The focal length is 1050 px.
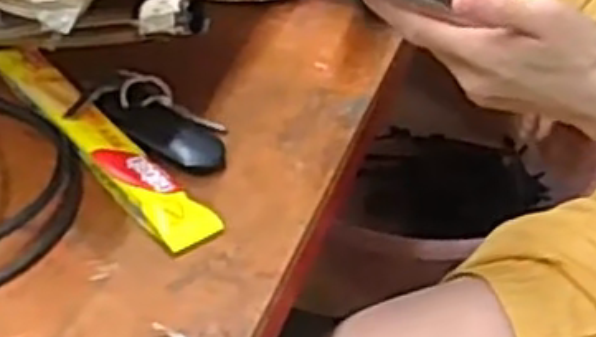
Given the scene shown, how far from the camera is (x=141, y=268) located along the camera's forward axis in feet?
1.807

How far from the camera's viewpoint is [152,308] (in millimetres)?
531

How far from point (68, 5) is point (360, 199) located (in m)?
0.555

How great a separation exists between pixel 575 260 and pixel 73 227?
0.317 metres

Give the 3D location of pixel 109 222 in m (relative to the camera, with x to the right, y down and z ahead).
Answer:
(-0.098, 0.028, 0.572)

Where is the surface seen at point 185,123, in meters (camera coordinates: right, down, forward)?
(-0.064, -0.027, 0.624)

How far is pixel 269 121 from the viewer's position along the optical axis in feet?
2.107

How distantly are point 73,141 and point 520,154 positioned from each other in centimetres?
59.1

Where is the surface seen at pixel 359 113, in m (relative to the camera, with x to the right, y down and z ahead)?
(0.038, -0.034, 0.654)

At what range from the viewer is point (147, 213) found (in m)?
0.568

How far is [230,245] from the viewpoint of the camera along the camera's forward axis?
562mm

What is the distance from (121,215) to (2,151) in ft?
0.267

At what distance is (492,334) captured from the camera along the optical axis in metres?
0.620

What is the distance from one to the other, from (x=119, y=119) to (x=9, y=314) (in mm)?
144

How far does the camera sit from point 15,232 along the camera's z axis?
563mm

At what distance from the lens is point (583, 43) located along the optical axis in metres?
0.559

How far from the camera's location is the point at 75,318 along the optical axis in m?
0.525

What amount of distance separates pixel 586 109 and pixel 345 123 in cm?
15.2
